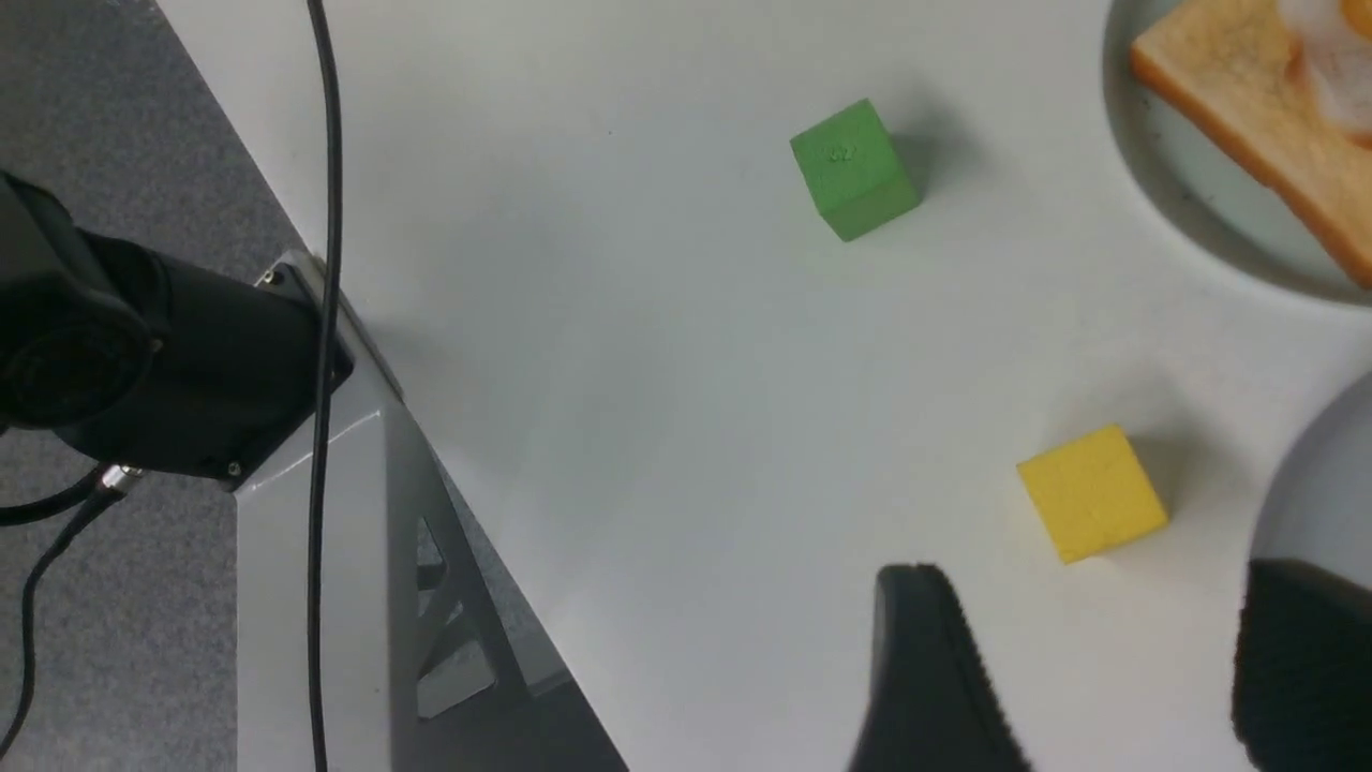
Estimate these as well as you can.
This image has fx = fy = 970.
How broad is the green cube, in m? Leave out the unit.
0.035

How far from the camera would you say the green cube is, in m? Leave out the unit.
0.372

